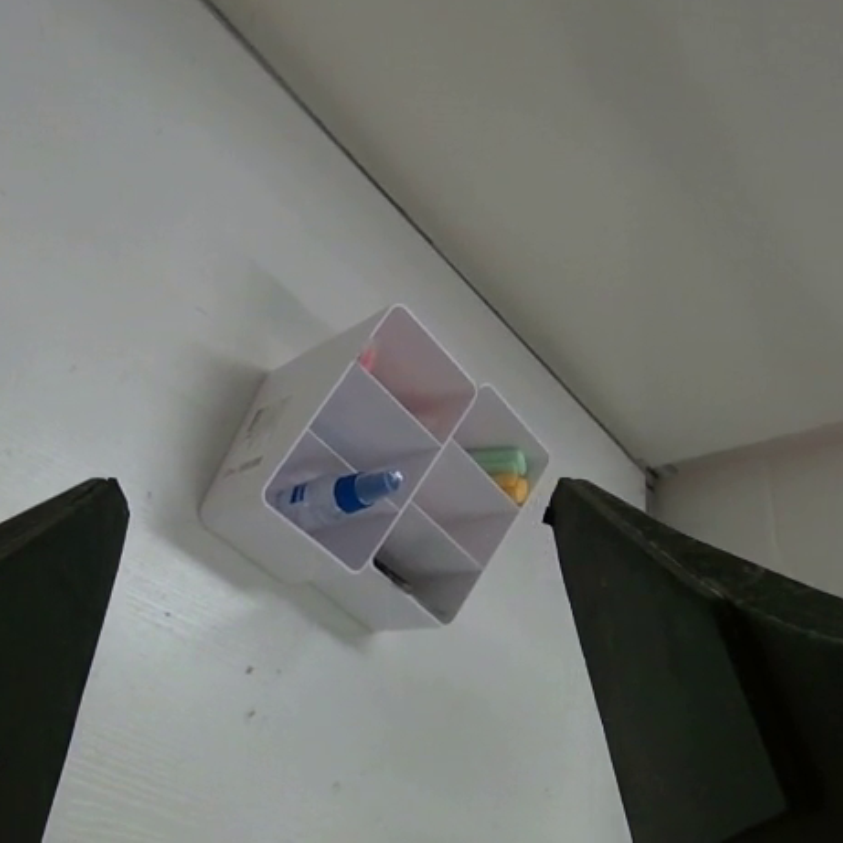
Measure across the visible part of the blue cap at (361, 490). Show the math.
Actual span ≈ 4.3 cm
Endpoints: (335, 499), (401, 477)
Span in the image = √((401 - 335)² + (499 - 477)²) = 70 px
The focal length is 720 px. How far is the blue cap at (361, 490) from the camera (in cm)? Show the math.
Distance = focal length × actual span / span in the image = 720 × 4.3 / 70 = 44.2 cm
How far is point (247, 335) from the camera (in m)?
0.547
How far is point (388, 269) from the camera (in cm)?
70.5
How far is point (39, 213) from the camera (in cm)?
44.8
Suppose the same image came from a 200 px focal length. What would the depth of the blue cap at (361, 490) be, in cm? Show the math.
Distance = focal length × actual span / span in the image = 200 × 4.3 / 70 = 12.3 cm
